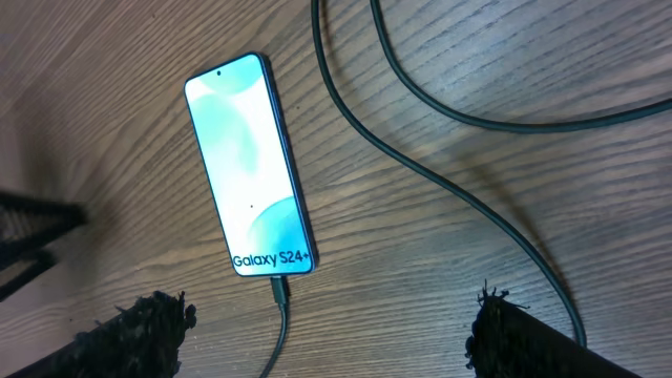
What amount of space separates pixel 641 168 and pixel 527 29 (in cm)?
8.9

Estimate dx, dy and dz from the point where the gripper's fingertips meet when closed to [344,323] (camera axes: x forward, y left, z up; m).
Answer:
(0.158, -0.009, -0.067)

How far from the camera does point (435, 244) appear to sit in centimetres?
21.4

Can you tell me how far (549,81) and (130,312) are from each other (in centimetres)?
20.3

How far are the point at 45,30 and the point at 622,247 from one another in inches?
18.83

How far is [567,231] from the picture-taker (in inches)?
7.25

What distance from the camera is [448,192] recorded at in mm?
204

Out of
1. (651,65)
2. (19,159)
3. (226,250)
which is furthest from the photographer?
(19,159)

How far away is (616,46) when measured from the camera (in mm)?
161

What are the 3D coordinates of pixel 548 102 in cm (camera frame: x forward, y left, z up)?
(17.6, -11.2, 4.4)

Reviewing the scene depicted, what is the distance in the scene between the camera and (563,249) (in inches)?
7.35

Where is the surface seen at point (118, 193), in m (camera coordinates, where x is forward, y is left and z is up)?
(0.323, 0.205, -0.006)

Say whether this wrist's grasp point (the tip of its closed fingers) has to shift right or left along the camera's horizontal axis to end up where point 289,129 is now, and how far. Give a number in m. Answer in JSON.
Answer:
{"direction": "left", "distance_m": 0.030}

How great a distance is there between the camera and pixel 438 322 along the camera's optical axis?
0.22 meters

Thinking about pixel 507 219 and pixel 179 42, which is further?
pixel 179 42

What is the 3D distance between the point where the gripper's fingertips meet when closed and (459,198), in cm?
13.5

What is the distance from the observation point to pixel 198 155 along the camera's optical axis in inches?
10.78

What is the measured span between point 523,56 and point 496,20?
0.077 feet

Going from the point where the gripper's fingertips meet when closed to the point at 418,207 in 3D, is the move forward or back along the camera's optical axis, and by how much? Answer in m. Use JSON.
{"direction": "forward", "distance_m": 0.118}

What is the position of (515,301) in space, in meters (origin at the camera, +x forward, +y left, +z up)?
(0.202, -0.109, -0.068)

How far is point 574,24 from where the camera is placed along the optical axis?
165mm

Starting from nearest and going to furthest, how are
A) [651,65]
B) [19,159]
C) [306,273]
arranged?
[651,65], [306,273], [19,159]

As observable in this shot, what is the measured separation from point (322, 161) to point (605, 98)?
15.8 cm

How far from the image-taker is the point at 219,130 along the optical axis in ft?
0.82

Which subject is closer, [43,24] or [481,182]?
[481,182]

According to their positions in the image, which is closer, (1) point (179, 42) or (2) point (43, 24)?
(1) point (179, 42)

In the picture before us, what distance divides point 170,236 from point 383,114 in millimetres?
221
